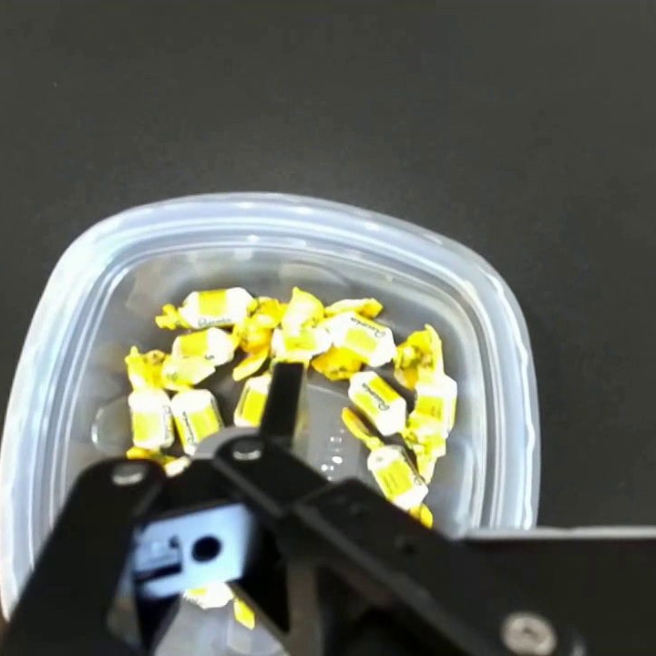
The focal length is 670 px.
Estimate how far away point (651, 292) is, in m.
0.247
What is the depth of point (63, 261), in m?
0.224
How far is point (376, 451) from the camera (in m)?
0.247
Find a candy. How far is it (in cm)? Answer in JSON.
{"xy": [194, 404], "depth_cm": 25.5}
